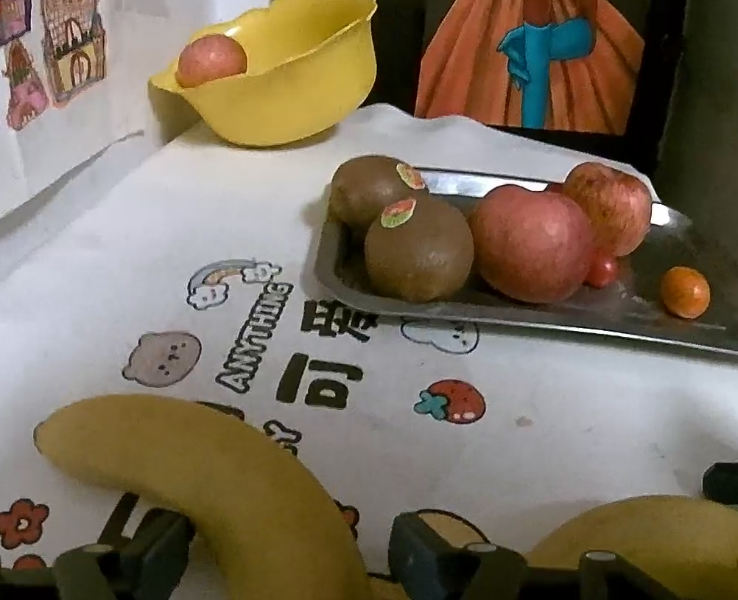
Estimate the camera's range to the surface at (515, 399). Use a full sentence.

Looking through the camera, the surface at (515, 399) is about 231 mm away.

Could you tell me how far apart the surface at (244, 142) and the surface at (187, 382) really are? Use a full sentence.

The vector from the surface at (244, 142) to the surface at (187, 382) has a length of 316 mm.

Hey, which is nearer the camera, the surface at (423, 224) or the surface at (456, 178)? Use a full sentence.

The surface at (423, 224) and the surface at (456, 178) differ in depth, and the closer of them is the surface at (423, 224).

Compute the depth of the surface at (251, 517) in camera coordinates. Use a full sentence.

The camera is separated from the surface at (251, 517) by 129 mm.

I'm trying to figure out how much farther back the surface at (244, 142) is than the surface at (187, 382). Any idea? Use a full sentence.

The camera's distance to the surface at (244, 142) is greater than its distance to the surface at (187, 382) by 258 mm.

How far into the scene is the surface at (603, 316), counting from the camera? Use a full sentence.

The camera depth at the surface at (603, 316) is 290 mm.

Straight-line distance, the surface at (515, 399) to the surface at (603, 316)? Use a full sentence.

The surface at (515, 399) and the surface at (603, 316) are 97 mm apart.

